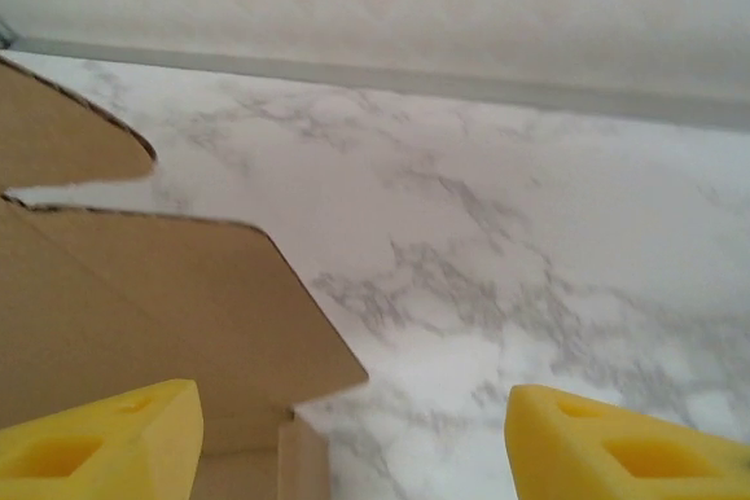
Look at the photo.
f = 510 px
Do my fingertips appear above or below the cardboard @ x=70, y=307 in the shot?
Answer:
below
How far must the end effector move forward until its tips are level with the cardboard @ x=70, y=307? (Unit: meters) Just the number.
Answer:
0.043
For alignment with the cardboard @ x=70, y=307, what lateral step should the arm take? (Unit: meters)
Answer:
0.077 to the left
